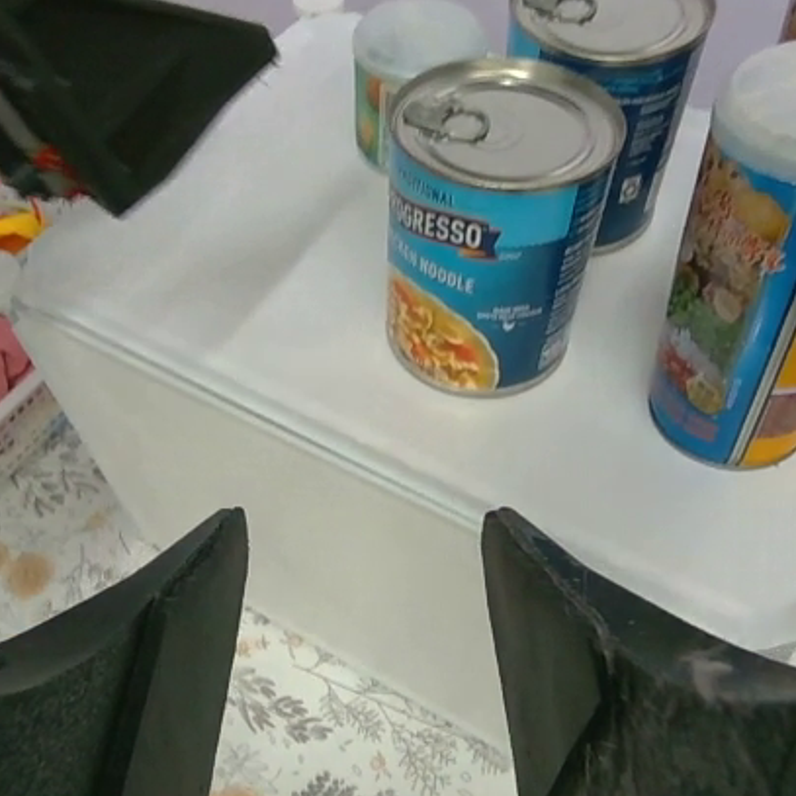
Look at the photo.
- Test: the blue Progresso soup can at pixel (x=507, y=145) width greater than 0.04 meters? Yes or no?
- Yes
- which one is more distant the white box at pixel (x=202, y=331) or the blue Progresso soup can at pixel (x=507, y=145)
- The white box
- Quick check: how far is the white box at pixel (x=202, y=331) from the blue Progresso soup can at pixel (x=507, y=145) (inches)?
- 6 inches
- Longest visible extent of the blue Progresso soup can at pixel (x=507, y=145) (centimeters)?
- 13 centimeters
